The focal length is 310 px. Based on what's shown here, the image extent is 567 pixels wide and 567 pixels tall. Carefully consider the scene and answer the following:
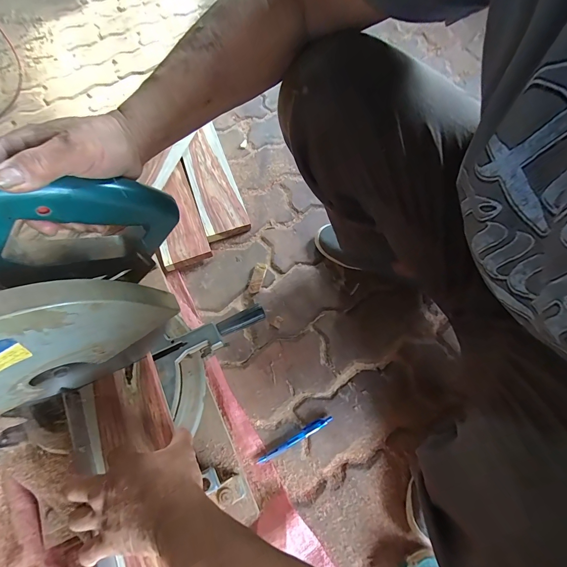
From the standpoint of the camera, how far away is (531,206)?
24.4cm

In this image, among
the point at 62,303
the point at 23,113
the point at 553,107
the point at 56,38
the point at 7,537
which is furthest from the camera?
the point at 56,38

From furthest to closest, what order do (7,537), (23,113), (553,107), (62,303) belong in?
(23,113) > (7,537) > (62,303) > (553,107)

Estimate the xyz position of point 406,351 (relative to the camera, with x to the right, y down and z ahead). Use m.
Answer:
(0.224, 0.126, 0.606)

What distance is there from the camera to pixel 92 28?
0.972m

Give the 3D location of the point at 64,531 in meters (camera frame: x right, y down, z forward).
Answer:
(-0.318, 0.359, 0.435)

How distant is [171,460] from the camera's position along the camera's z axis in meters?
0.340

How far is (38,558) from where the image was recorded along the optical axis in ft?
1.387

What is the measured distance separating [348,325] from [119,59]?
103.8 cm

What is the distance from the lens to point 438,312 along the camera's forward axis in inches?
25.31

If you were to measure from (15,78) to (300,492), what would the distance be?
4.337 feet

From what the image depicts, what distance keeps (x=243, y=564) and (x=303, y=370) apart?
362mm

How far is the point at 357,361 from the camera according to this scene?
0.591m

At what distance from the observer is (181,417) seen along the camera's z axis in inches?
18.06

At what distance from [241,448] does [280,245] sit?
0.395 metres

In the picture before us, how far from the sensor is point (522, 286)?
267mm

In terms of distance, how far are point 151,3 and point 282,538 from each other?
4.985 ft

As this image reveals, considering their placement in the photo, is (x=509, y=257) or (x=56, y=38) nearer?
(x=509, y=257)

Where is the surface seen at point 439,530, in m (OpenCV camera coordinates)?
(0.101, 0.161, 0.217)

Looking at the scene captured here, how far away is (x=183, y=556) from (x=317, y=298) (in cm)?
45.7

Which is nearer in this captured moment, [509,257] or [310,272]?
[509,257]

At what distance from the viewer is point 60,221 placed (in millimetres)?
269

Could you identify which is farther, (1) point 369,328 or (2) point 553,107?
(1) point 369,328
